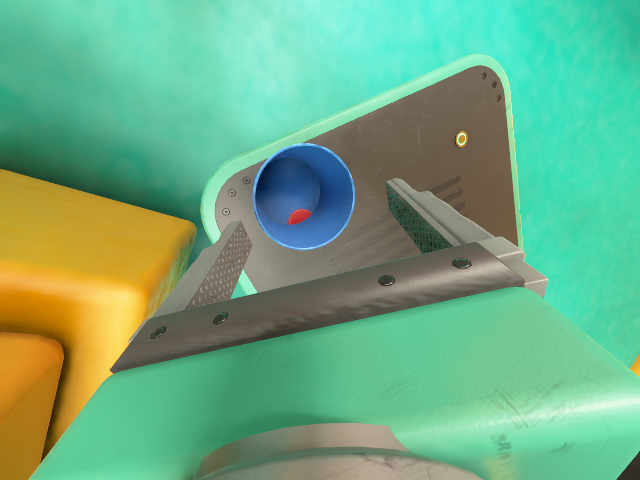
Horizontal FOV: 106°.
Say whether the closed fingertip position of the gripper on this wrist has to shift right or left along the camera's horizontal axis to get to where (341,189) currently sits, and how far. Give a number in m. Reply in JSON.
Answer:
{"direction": "right", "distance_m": 0.025}

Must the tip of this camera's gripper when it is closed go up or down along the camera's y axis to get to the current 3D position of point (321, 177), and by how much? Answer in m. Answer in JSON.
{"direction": "up", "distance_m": 0.052}

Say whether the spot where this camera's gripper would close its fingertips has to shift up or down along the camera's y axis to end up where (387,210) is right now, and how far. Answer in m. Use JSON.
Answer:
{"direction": "up", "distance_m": 0.022}

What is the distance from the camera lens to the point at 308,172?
28.2 centimetres

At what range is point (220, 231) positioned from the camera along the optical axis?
27.6cm

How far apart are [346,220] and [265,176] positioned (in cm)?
10.9

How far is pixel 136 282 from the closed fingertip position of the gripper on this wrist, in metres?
0.176

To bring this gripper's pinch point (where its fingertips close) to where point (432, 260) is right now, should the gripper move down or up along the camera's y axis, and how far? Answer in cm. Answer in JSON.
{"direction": "down", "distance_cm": 2.5}

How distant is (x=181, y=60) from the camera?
0.423 metres

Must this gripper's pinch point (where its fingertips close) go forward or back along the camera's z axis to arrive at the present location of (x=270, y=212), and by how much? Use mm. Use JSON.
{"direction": "forward", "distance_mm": 95}

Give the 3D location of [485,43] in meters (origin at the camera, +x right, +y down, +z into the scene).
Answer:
(0.408, -0.484, 0.596)

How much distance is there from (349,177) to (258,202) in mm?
113

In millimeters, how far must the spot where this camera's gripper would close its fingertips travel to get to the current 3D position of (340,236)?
145

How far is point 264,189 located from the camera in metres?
0.271

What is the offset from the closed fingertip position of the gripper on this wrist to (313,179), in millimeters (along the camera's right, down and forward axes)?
(-4, -53, 101)

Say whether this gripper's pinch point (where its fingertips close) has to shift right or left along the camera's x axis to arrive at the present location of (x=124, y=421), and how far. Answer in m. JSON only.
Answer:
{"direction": "left", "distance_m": 0.038}

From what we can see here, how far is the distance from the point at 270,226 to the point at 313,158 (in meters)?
0.080

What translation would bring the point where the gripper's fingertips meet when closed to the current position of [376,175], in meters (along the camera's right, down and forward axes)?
(0.078, -0.066, 0.134)

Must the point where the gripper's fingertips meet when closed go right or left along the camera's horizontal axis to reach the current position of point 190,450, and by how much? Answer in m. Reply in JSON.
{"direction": "left", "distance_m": 0.019}

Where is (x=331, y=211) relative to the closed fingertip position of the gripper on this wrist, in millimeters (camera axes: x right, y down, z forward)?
(16, -11, 72)
